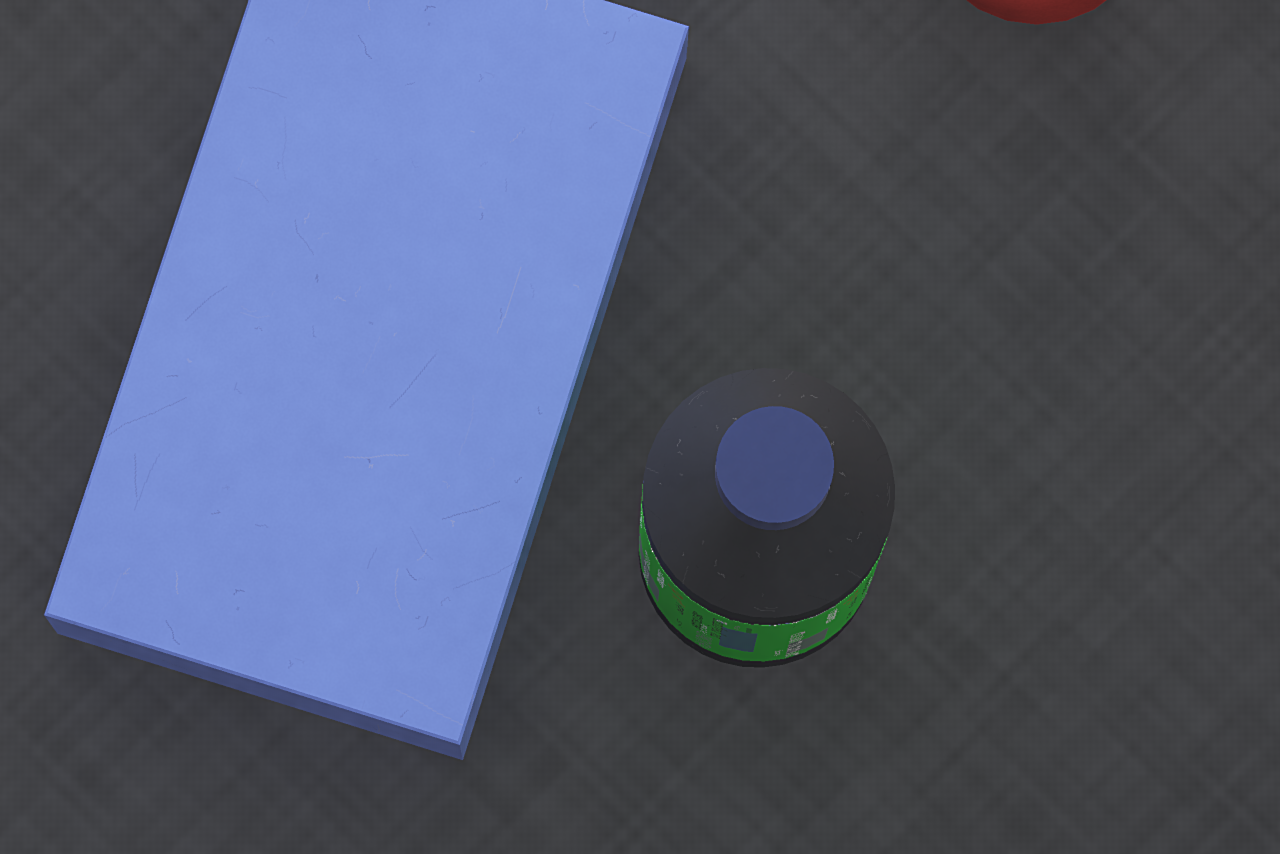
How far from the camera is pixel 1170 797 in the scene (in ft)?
5.11

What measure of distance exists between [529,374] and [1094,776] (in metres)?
0.20

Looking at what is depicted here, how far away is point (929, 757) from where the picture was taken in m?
1.56

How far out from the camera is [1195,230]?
5.201 feet

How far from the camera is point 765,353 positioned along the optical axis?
1.58 metres

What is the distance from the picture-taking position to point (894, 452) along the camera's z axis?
157.4 cm

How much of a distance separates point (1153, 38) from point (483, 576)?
252 mm

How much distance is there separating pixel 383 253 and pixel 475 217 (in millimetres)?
27

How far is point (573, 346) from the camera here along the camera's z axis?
1.54m

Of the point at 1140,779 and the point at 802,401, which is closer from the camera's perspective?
the point at 802,401

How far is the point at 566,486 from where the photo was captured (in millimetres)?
1571

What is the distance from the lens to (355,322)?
5.042 feet

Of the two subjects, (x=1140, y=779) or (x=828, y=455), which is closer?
(x=828, y=455)

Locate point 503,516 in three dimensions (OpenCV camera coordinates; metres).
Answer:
(-0.037, 0.024, 1.528)

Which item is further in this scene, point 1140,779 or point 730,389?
point 1140,779

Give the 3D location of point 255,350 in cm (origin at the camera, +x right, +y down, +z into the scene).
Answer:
(-10.6, -2.1, 153.5)

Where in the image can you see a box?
[369, 350]

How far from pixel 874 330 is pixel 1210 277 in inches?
3.81
